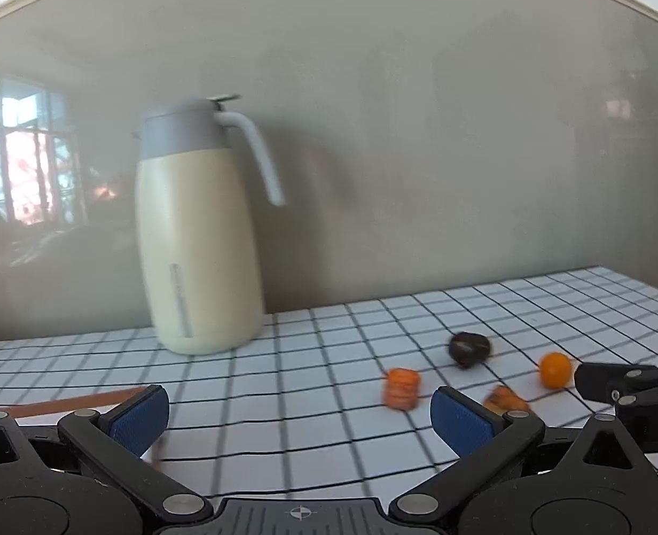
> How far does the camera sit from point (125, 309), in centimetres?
53.5 cm
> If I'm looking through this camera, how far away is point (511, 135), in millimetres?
565 mm
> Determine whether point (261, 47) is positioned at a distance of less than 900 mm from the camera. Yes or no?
Yes
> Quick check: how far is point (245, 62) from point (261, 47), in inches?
1.2 in
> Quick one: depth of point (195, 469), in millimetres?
239 mm
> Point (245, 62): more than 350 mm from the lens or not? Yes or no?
Yes
